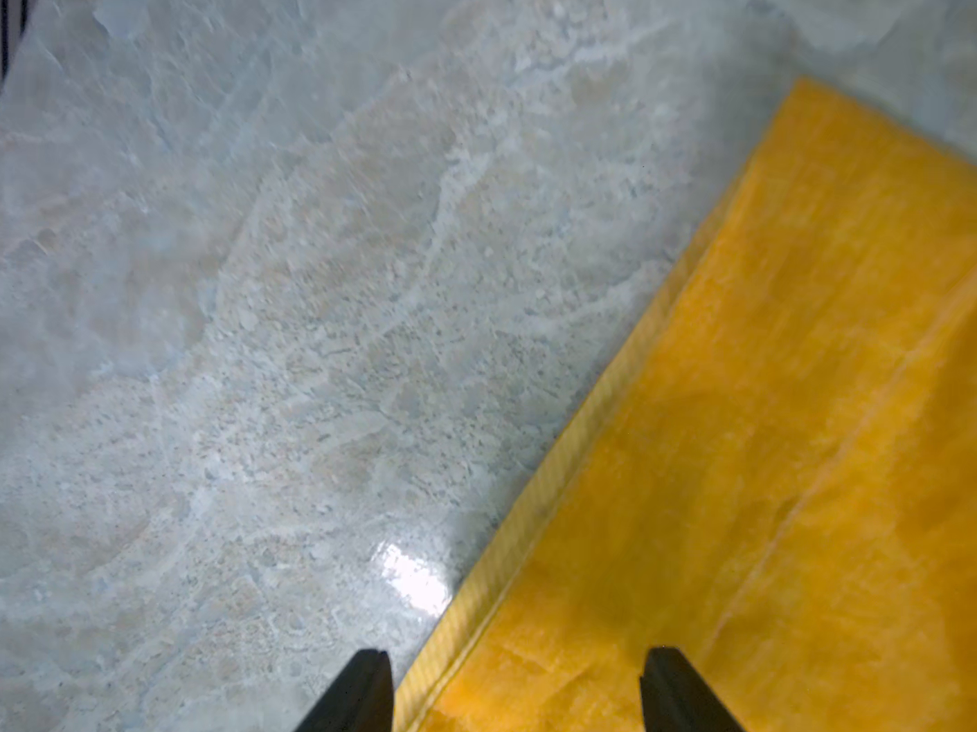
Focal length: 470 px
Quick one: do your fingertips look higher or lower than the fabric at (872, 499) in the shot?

lower

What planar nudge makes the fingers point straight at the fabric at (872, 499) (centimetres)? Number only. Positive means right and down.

+7.7, -2.5

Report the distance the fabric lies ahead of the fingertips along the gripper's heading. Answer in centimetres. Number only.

1.9

